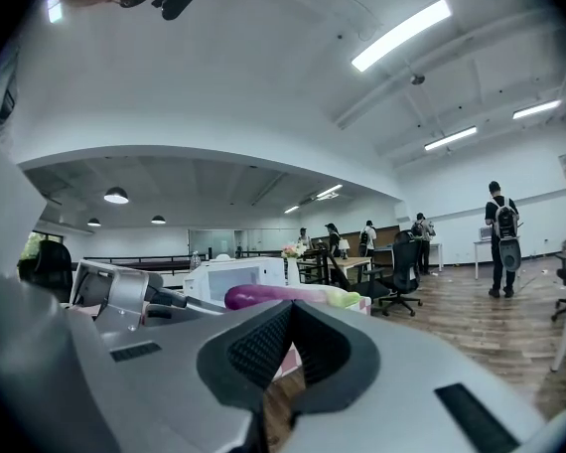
What is the Euclidean distance between the point at <264, 365> and the eggplant at pixel <265, 295> in m? Answer: around 0.11 m
What is the Euclidean distance between the point at <159, 251> and the point at <376, 168> in m? Answer: around 7.32 m
What is the Euclidean distance between the point at <399, 195> and the point at <394, 226> in m? Answer: around 1.03 m
What is the Euclidean distance between the point at <225, 96> and the point at <206, 164> in m? Answer: around 2.12 m
Tell me the distance between the camera and the eggplant at pixel <265, 295>. (Unit: m) Answer: around 0.18 m
